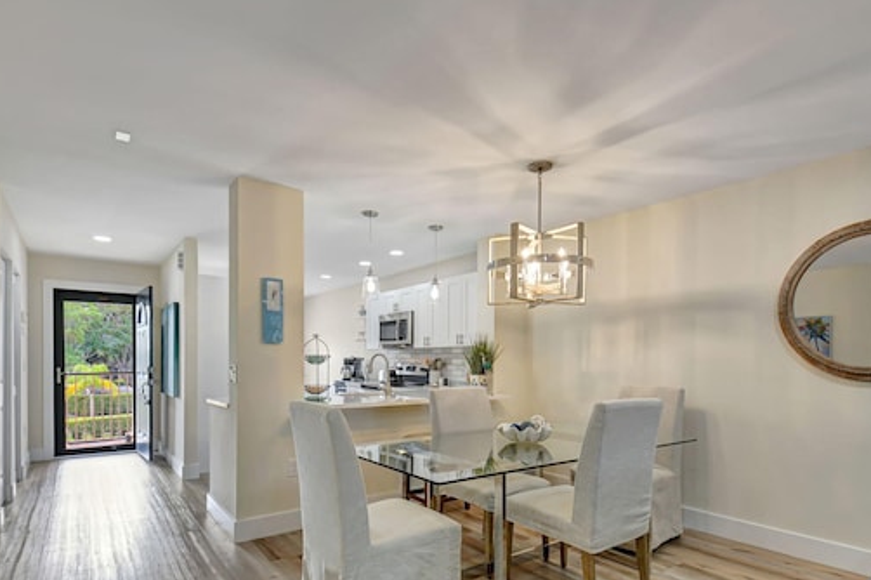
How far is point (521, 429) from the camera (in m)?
3.061
